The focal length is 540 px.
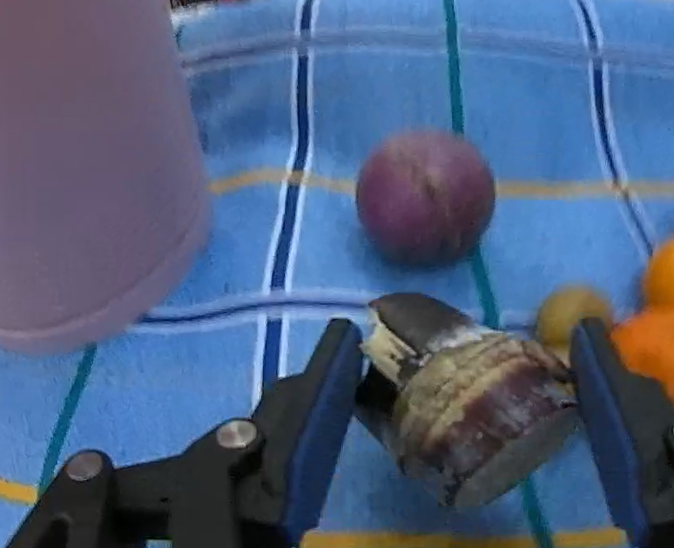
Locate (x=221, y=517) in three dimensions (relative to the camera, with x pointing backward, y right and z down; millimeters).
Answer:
(-68, -17, 34)

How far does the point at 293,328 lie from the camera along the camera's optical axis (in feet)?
0.571

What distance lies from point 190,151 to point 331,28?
4.00 inches

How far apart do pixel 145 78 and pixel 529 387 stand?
151 mm

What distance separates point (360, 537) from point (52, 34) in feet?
0.520

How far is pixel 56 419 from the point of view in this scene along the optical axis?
165 mm

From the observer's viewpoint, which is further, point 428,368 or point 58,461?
point 58,461

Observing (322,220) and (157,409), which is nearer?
(157,409)

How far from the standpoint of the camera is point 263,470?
0.080 meters

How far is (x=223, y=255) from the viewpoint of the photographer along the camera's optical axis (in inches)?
8.33

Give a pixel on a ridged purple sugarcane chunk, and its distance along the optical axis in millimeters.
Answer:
[472, 408], 95 millimeters

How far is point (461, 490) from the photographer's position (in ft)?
0.313

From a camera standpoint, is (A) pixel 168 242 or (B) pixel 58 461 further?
(A) pixel 168 242

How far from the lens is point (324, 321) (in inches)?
6.87

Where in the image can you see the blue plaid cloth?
(655, 55)

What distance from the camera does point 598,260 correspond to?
19.8 centimetres

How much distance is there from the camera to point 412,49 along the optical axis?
244 millimetres

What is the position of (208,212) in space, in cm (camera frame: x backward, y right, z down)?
(-22.7, -5.6, -2.5)

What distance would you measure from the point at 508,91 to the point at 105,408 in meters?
0.224
